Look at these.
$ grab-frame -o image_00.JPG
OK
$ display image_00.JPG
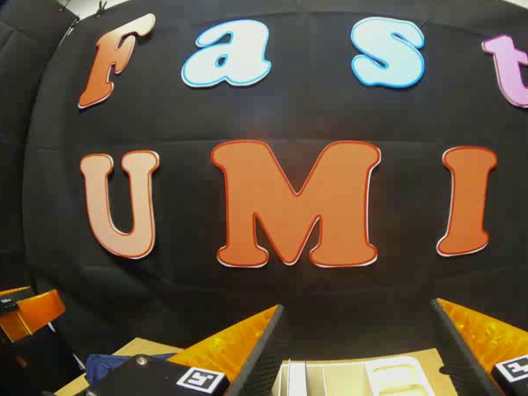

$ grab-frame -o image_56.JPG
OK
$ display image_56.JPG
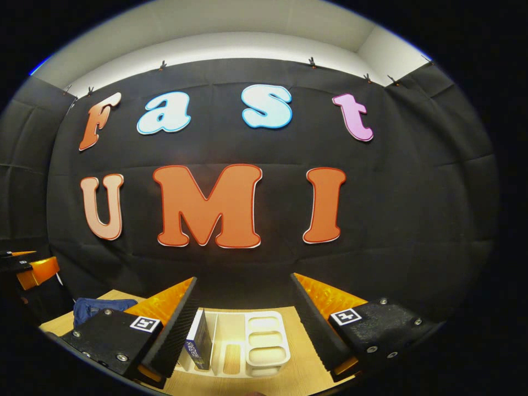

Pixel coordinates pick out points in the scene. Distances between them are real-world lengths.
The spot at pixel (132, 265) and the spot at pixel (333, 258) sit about 84.8 centimetres from each other.
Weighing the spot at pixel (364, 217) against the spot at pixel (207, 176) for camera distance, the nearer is the spot at pixel (207, 176).
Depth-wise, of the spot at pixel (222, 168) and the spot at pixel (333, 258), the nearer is the spot at pixel (222, 168).
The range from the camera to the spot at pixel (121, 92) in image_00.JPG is 61.8 centimetres.
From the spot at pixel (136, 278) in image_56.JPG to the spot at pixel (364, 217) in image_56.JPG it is 106.0 centimetres.
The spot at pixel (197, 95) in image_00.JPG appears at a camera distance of 61.0 centimetres.
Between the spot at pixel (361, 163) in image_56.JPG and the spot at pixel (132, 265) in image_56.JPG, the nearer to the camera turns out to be the spot at pixel (132, 265) in image_56.JPG.
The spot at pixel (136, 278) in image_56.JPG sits 54.3 centimetres from the camera.
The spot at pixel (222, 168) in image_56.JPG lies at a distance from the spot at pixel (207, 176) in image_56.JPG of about 5.6 centimetres.
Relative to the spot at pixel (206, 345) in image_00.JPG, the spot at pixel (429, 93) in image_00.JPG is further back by 45.3 centimetres.
